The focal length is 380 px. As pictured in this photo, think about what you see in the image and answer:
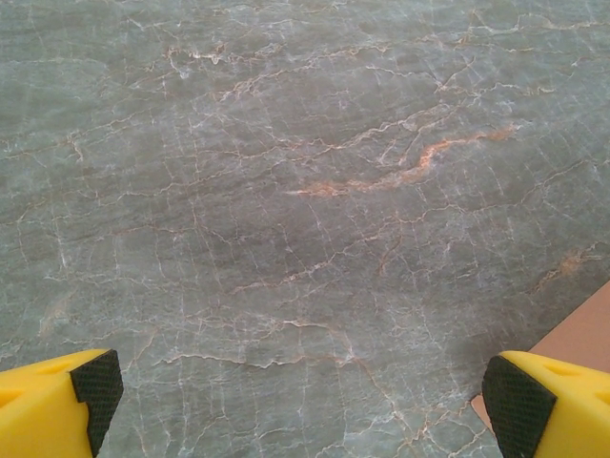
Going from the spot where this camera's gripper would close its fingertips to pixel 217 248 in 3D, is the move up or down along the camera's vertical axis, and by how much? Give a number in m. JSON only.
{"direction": "up", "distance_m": 0.024}

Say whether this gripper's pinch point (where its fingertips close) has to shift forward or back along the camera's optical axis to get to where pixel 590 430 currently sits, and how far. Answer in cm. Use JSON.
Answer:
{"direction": "back", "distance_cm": 3.1}

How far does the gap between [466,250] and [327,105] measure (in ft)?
0.438

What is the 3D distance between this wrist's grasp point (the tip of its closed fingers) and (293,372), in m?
0.112

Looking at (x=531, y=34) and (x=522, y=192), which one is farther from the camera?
(x=531, y=34)

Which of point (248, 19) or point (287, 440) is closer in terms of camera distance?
point (287, 440)

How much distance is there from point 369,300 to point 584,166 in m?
0.193

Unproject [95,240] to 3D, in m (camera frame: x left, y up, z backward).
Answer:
(0.116, -0.006, -0.211)

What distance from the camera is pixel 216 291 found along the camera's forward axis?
208 mm

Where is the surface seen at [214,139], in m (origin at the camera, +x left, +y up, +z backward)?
(0.055, 0.058, -0.241)

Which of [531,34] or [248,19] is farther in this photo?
[531,34]

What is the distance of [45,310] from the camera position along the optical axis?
7.68 inches

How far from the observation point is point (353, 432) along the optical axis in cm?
19.1

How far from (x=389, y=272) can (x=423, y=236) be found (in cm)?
3.4

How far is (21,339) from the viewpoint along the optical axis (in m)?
0.189

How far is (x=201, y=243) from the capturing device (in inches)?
8.53

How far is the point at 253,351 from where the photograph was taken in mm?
199

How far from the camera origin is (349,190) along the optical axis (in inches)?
9.42

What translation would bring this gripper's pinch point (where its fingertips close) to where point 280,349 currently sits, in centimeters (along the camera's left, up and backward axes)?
(1.2, -3.0, -10.8)

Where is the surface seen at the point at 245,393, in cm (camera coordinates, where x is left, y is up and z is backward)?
(2.8, -8.4, -19.2)

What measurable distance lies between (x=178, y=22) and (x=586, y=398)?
1.012 ft

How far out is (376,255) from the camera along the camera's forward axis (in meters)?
0.226

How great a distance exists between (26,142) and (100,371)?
205 mm

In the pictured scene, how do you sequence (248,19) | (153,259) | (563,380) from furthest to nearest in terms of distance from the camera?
(248,19), (153,259), (563,380)

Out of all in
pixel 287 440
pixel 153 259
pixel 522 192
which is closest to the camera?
pixel 287 440

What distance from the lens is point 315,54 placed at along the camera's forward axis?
27.6 cm

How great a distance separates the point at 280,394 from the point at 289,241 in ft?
0.274
